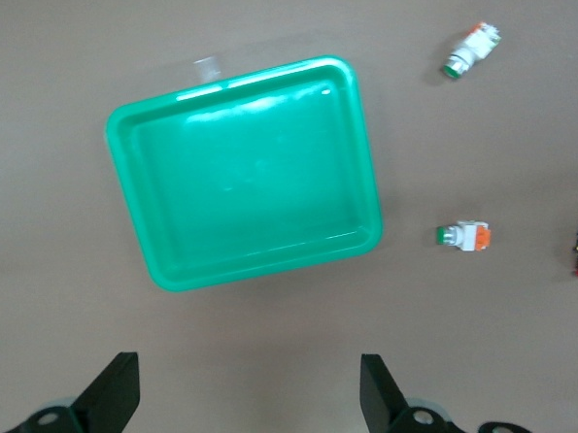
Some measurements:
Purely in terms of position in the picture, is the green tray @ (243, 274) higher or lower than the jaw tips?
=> higher
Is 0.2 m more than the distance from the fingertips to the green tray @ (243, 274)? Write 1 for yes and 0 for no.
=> 0
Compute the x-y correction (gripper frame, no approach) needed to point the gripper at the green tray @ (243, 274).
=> 0.037 m to the left / 0.053 m down
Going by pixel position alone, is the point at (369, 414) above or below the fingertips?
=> below
